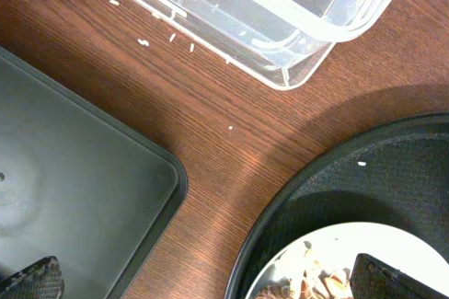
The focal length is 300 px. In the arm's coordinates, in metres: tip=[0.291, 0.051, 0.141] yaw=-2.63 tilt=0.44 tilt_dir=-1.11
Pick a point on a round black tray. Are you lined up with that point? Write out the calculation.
Round black tray: at (431, 174)
Going straight down, the gripper lands at: (203, 203)
Error right in the image ≈ 0.190 m
Error up in the image ≈ 0.026 m
Image right, in the arm's axes = (cos(yaw), sin(yaw)) = (cos(-2.63), sin(-2.63)) = (-0.872, -0.490)
Image up, in the arm's axes = (-sin(yaw), cos(yaw)) = (0.490, -0.872)
Move = error right * image right + error up * image up = 0.190 * (-0.872, -0.490) + 0.026 * (0.490, -0.872) = (-0.153, -0.116) m
New position = tip + move = (0.291, 0.051) + (-0.153, -0.116) = (0.138, -0.065) m
Distance to move = sqrt((-0.153)^2 + (-0.116)^2) = 0.192 m
Lined up (within 0.02 m)? 0.192 >= 0.02, so no
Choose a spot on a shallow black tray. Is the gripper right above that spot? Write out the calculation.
Shallow black tray: at (44, 182)
Going straight down, the gripper lands at: (203, 203)
Error right in the image ≈ -0.131 m
Error up in the image ≈ 0.016 m
Image right, in the arm's axes = (cos(yaw), sin(yaw)) = (cos(-2.63), sin(-2.63)) = (-0.872, -0.490)
Image up, in the arm's axes = (-sin(yaw), cos(yaw)) = (0.490, -0.872)
Move = error right * image right + error up * image up = -0.131 * (-0.872, -0.490) + 0.016 * (0.490, -0.872) = (0.122, 0.050) m
New position = tip + move = (0.291, 0.051) + (0.122, 0.050) = (0.413, 0.101) m
Distance to move = sqrt(0.122^2 + 0.050^2) = 0.132 m
Lined up (within 0.02 m)? 0.132 >= 0.02, so no
